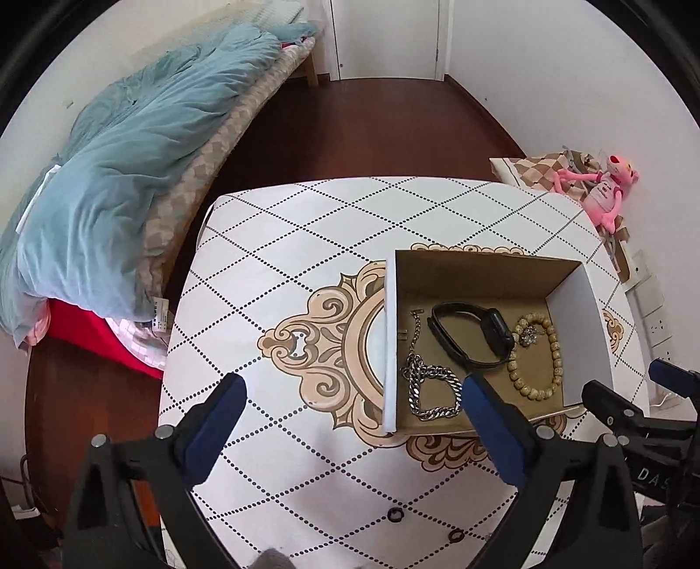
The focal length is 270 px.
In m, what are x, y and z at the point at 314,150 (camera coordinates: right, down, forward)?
(-0.180, -0.695, 1.125)

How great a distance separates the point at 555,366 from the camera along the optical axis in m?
0.197

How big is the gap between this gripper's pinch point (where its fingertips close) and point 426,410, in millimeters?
105

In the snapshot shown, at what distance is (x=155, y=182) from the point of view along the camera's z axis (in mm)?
302

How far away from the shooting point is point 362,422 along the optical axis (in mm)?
198

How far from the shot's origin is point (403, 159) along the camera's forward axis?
3.456 ft

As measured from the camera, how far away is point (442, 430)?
181 millimetres

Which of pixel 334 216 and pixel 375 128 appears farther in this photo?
pixel 375 128

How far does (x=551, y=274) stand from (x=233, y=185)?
3.967ft

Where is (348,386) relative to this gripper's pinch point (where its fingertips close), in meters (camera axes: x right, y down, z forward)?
(-0.003, 0.038, 0.082)

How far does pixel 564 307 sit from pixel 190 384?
0.368 m

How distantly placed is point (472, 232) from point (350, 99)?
1707mm

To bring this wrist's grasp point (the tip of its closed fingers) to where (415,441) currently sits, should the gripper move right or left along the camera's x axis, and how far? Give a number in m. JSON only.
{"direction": "right", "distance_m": 0.050}

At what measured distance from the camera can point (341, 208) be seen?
0.304 meters

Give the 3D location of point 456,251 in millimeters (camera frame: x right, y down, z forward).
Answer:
(75, -33, 182)

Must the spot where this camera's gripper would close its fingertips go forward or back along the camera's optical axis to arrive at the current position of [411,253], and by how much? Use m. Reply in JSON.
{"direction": "forward", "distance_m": 0.055}

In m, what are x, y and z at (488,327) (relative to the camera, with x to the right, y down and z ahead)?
(0.115, 0.025, 0.207)

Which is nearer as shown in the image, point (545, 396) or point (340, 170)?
point (545, 396)

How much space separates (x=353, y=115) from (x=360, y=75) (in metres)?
0.836

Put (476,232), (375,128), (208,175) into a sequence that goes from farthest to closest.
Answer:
(375,128) → (208,175) → (476,232)

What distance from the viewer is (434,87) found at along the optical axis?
1.549 meters

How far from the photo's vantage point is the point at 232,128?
512 mm

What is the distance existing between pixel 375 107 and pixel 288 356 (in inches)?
65.28

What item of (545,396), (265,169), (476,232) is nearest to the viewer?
(545,396)

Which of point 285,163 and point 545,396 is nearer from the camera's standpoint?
point 545,396

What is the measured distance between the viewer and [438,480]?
6.69 inches

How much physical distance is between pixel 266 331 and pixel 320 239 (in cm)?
11.4
